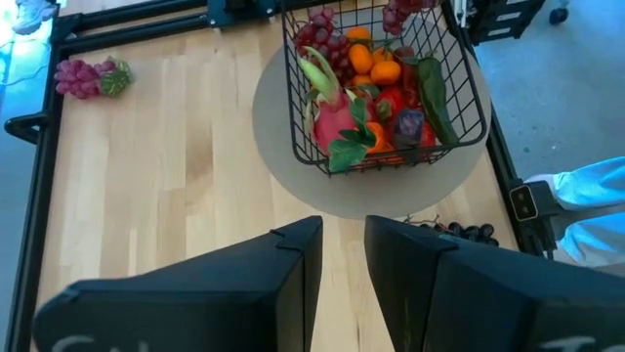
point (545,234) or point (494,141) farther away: Point (494,141).
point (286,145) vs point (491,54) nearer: Point (286,145).
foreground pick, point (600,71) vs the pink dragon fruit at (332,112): The pink dragon fruit at (332,112).
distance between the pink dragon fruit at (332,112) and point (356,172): 0.11 m.
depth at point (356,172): 0.49 m.
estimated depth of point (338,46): 0.46 m.
